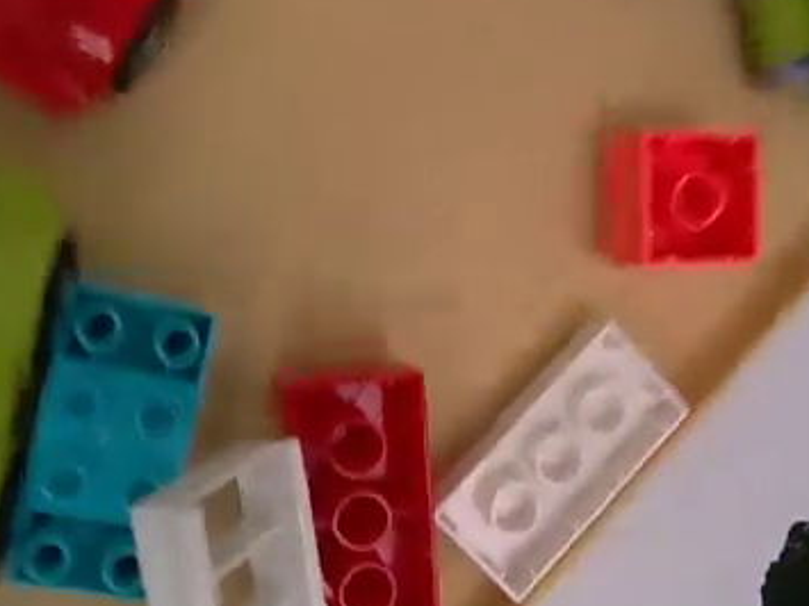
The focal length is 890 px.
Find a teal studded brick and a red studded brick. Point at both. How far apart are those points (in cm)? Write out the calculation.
Teal studded brick: at (108, 431), depth ≈ 18.9 cm
Red studded brick: at (363, 516), depth ≈ 19.8 cm
Offset in the image plane ≈ 5.8 cm
Depth offset = 19.8 - 18.9 = 0.9 cm
Total distance = sqrt(offset in the image plane^2 + depth offset^2) = sqrt(5.8^2 + 0.9^2) = 5.9 cm
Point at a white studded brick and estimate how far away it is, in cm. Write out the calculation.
Position in the image: (564, 456)
Opposite edges: (470, 554), (645, 359)
Size in the image = sqrt((645 - 470)^2 + (554 - 359)^2) = 262 px
Actual size ≈ 6.5 cm
Distance from the camera = focal length * actual size / size in the image = 890 * 6.5 / 262 = 22.1 cm
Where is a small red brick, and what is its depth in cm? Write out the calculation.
Position in the image: (682, 197)
Opposite edges: (598, 197), (762, 197)
Size in the image = 762 - 598 = 164 px
Actual size ≈ 3.9 cm
Distance from the camera = focal length * actual size / size in the image = 890 * 3.9 / 164 = 21.2 cm
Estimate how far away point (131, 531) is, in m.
0.192
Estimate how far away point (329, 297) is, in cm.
21.9
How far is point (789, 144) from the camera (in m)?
0.243
